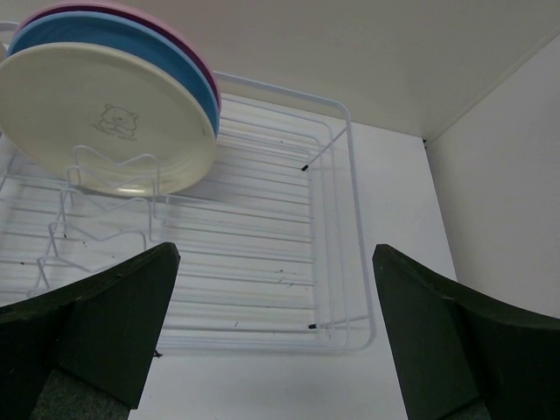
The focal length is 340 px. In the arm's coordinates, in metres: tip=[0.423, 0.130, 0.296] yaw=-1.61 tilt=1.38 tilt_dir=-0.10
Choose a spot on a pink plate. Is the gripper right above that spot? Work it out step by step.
Pink plate: pixel (181, 43)
Going straight down, the gripper lands at: (210, 338)
Gap right in the image ≈ -0.071 m
Gap up in the image ≈ 0.223 m
Image right, in the arm's axes = (cos(yaw), sin(yaw)) = (cos(-1.61), sin(-1.61)) = (-0.039, -0.999)
Image up, in the arm's axes = (-sin(yaw), cos(yaw)) = (0.999, -0.039)
Move = gap right × image right + gap up × image up = -0.071 × (-0.039, -0.999) + 0.223 × (0.999, -0.039) = (0.226, 0.062) m
Target = tip + move = (0.423, 0.130) + (0.226, 0.062) = (0.649, 0.192) m
Length of the move = √(0.226² + 0.062²) = 0.234 m
Lined up (within 0.02 m)? 0.234 ≥ 0.02, so no
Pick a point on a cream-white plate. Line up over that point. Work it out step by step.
Cream-white plate: pixel (71, 95)
Going straight down, the gripper lands at: (210, 338)
Gap right in the image ≈ -0.159 m
Gap up in the image ≈ 0.179 m
Image right, in the arm's axes = (cos(yaw), sin(yaw)) = (cos(-1.61), sin(-1.61)) = (-0.039, -0.999)
Image up, in the arm's axes = (-sin(yaw), cos(yaw)) = (0.999, -0.039)
Move = gap right × image right + gap up × image up = -0.159 × (-0.039, -0.999) + 0.179 × (0.999, -0.039) = (0.185, 0.152) m
Target = tip + move = (0.423, 0.130) + (0.185, 0.152) = (0.608, 0.282) m
Length of the move = √(0.185² + 0.152²) = 0.239 m
Lined up to begin with (within 0.02 m)? 0.239 ≥ 0.02, so no
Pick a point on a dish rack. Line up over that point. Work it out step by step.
Dish rack: pixel (265, 232)
Going straight down, the gripper lands at: (210, 338)
Gap right in the image ≈ 0.059 m
Gap up in the image ≈ 0.139 m
Image right, in the arm's axes = (cos(yaw), sin(yaw)) = (cos(-1.61), sin(-1.61)) = (-0.039, -0.999)
Image up, in the arm's axes = (-sin(yaw), cos(yaw)) = (0.999, -0.039)
Move = gap right × image right + gap up × image up = 0.059 × (-0.039, -0.999) + 0.139 × (0.999, -0.039) = (0.137, -0.064) m
Target = tip + move = (0.423, 0.130) + (0.137, -0.064) = (0.560, 0.066) m
Length of the move = √(0.137² + (-0.064)²) = 0.151 m
Lined up to begin with (within 0.02 m)? 0.151 ≥ 0.02, so no
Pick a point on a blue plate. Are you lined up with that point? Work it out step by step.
Blue plate: pixel (103, 30)
Going straight down, the gripper lands at: (210, 338)
Gap right in the image ≈ -0.131 m
Gap up in the image ≈ 0.209 m
Image right, in the arm's axes = (cos(yaw), sin(yaw)) = (cos(-1.61), sin(-1.61)) = (-0.039, -0.999)
Image up, in the arm's axes = (-sin(yaw), cos(yaw)) = (0.999, -0.039)
Move = gap right × image right + gap up × image up = -0.131 × (-0.039, -0.999) + 0.209 × (0.999, -0.039) = (0.214, 0.123) m
Target = tip + move = (0.423, 0.130) + (0.214, 0.123) = (0.637, 0.253) m
Length of the move = √(0.214² + 0.123²) = 0.247 m
Lined up (within 0.02 m)? 0.247 ≥ 0.02, so no
